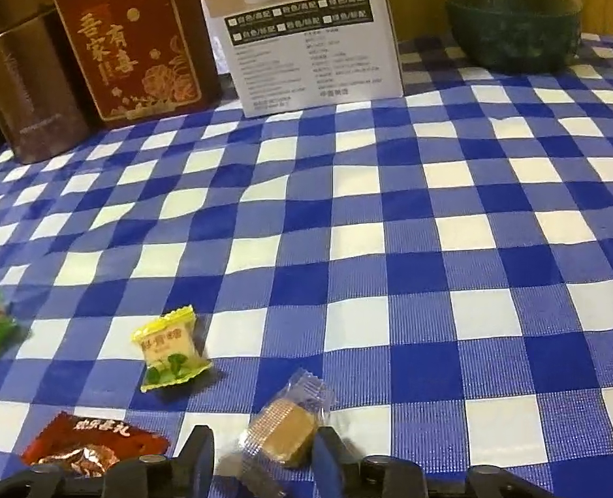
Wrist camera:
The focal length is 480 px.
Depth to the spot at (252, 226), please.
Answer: Its depth is about 27.3 cm.
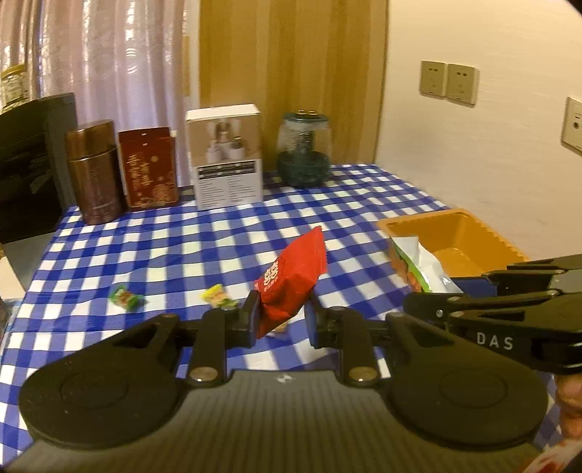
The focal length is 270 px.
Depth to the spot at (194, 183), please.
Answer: Its depth is about 49.1 cm.
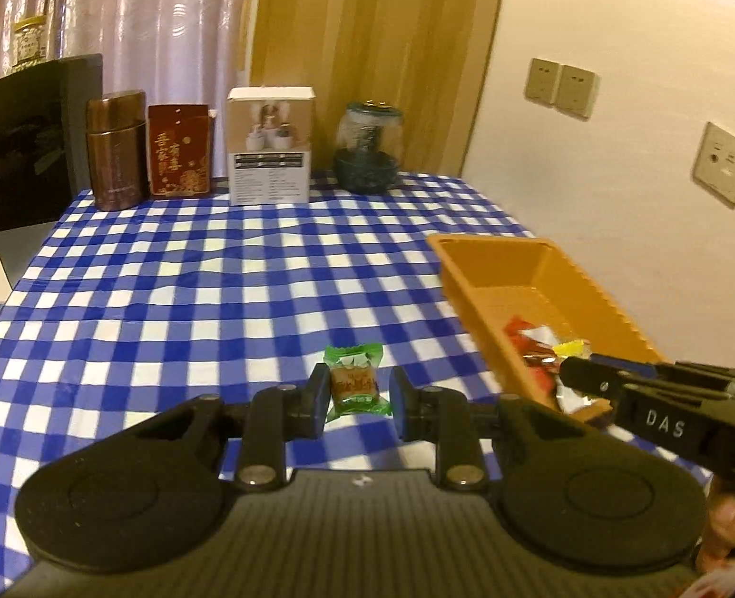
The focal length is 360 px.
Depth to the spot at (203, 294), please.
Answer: Its depth is about 36.8 cm.
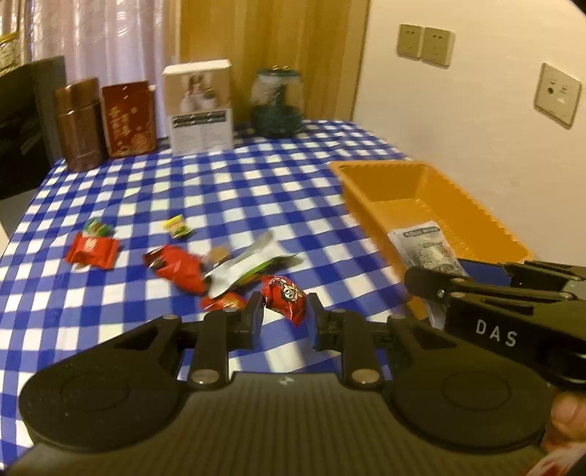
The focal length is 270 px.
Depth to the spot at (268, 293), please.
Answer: Its depth is about 14.6 cm.
